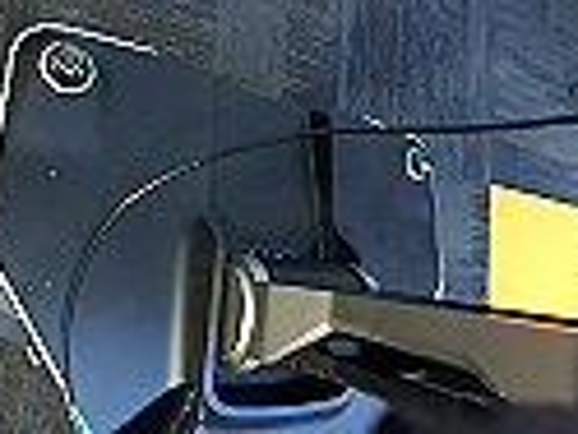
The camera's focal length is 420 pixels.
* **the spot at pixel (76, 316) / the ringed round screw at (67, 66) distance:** 26 centimetres
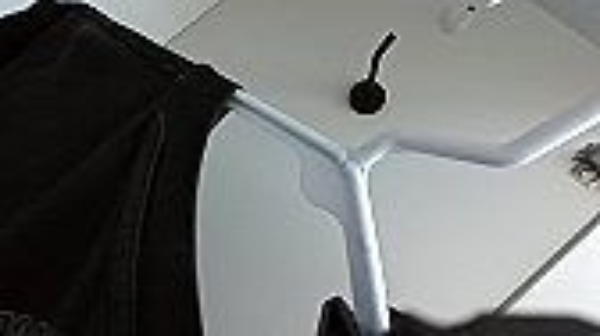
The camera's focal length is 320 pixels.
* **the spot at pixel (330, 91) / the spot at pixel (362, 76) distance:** 5 centimetres
